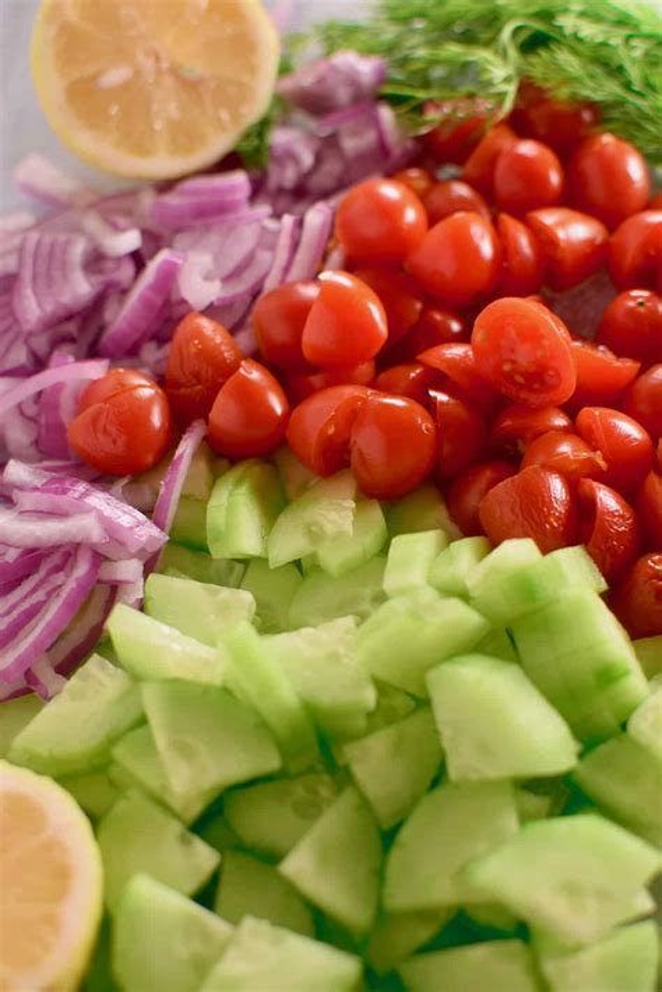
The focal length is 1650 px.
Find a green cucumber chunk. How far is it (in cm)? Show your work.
Position in the image: (340, 862)
Opposite edges: (340, 795), (342, 925)
Size in the image = √((342 - 340)² + (925 - 795)²) = 130 px
True size ≈ 2.1 cm
Depth = focal length × true size / size in the image = 1650 × 2.1 / 130 = 26.7 cm
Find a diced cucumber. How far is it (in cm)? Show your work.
Position in the image: (581, 662)
Opposite edges: (479, 566), (619, 728)
Size in the image = √((619 - 479)² + (728 - 566)²) = 214 px
True size ≈ 3.6 cm
Depth = focal length × true size / size in the image = 1650 × 3.6 / 214 = 27.8 cm
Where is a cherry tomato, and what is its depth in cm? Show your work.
Position in the image: (524, 352)
Opposite edges: (486, 306), (564, 401)
Size in the image = √((564 - 486)² + (401 - 306)²) = 123 px
True size ≈ 2.4 cm
Depth = focal length × true size / size in the image = 1650 × 2.4 / 123 = 32.2 cm
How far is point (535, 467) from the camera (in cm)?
30.9
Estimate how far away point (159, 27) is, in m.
0.384
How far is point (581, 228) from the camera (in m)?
0.365
